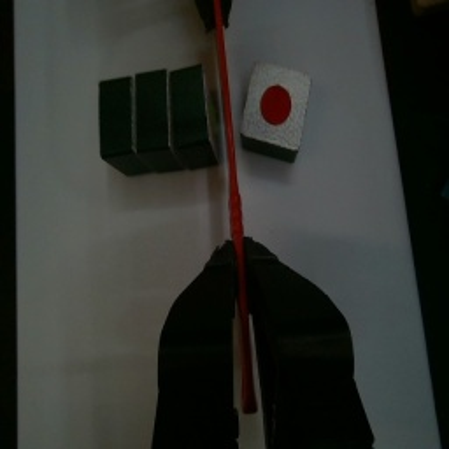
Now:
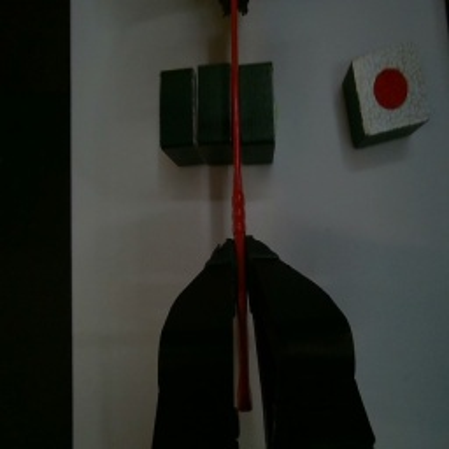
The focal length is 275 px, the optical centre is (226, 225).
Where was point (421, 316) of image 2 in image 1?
[365, 306]
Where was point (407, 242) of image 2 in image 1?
[349, 232]
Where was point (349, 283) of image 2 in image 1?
hidden
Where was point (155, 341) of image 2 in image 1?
[95, 351]
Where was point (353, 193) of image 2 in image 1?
[294, 184]
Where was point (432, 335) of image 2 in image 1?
[376, 325]
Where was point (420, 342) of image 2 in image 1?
[364, 334]
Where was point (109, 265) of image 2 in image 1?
[45, 274]
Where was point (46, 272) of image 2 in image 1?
out of view
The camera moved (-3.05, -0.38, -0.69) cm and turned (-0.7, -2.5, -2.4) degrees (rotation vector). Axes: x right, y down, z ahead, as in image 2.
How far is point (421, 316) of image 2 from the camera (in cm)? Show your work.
Same point in image 1: (365, 306)
Lens distortion: small, but non-square pixels can throw off triangulation
Depth ≈ 16.2 cm
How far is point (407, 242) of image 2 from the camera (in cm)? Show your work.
Same point in image 1: (349, 232)
Lens distortion: small
Corrected for the turn = (349, 232) rotated by (0.7, 2.5, 2.4) degrees = (363, 234)
Parallax in x = 363 − 407 = -44 px
Pixels from centre = 363 − 226 = 137 px
Depth = (focal length × move right − pixels from centre × move ahead) ÷ parallax = (275 × (-3.05) − 137 × (-0.69)) ÷ (-44) = (-838.75 − (-94.53)) ÷ (-44) = -744.22 ÷ (-44) = 16.9 cm
